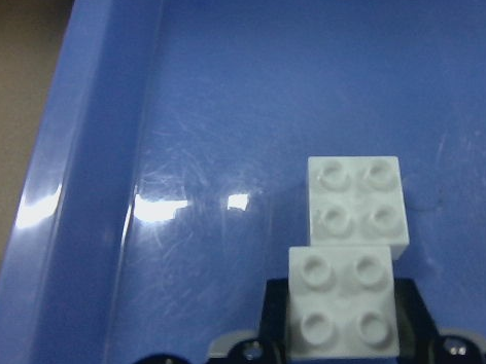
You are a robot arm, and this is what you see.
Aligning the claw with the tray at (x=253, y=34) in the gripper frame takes four centimetres to the left and ten centimetres up.
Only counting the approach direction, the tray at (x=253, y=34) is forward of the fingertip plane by seven centimetres.
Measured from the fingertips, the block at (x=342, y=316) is two centimetres away.
